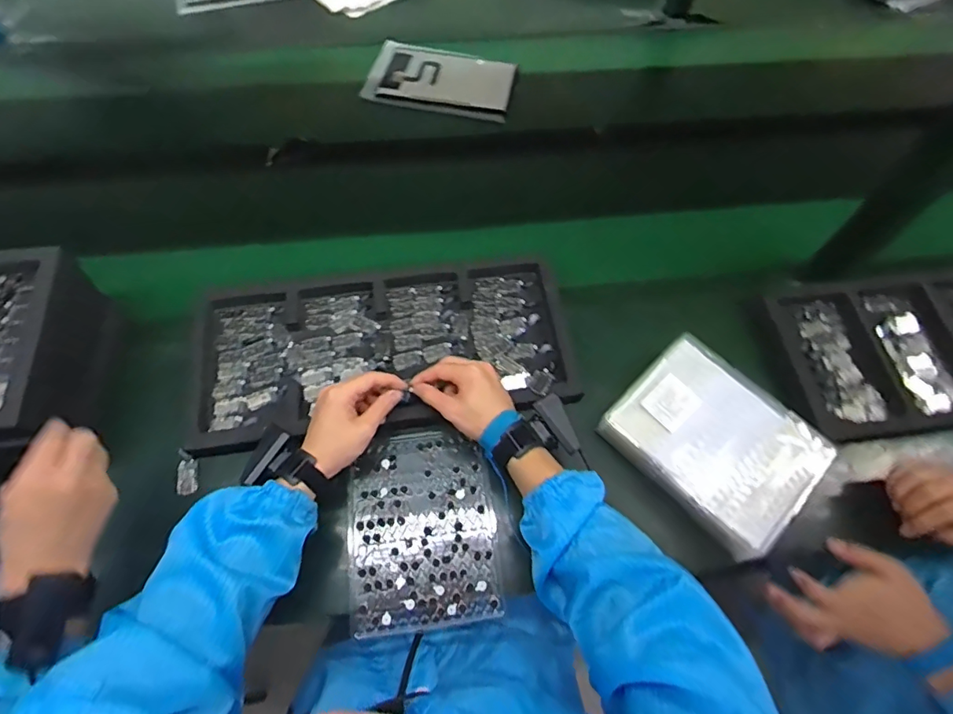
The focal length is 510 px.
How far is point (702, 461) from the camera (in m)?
0.593
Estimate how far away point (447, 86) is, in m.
0.978
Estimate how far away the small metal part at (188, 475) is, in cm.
61.1
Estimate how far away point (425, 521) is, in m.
0.594
